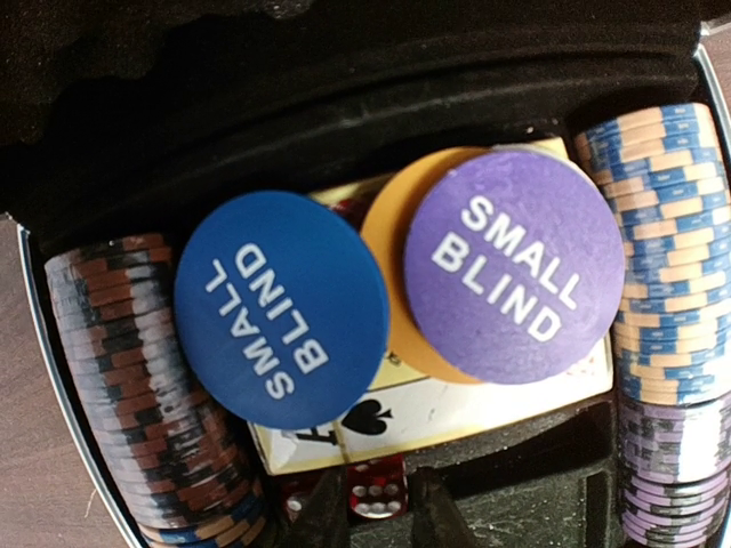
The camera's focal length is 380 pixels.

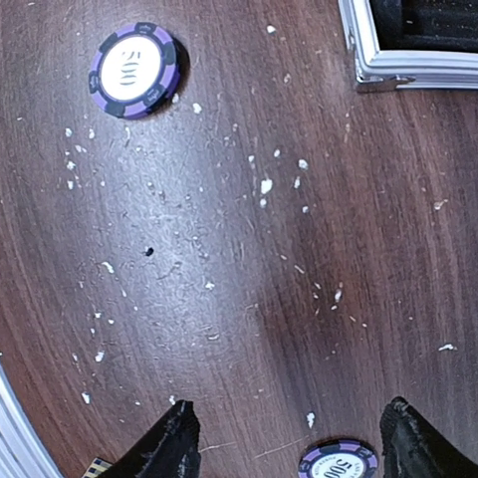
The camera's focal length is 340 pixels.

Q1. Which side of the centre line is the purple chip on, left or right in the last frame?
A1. left

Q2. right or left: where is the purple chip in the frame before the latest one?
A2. right

